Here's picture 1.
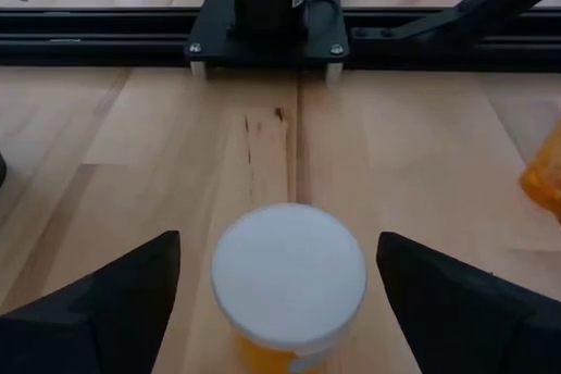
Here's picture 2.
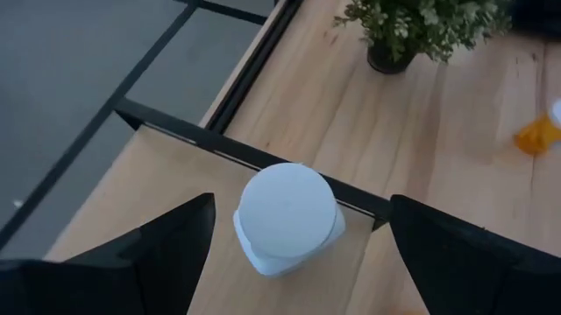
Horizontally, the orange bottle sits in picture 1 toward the right.
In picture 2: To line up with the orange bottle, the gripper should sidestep right.
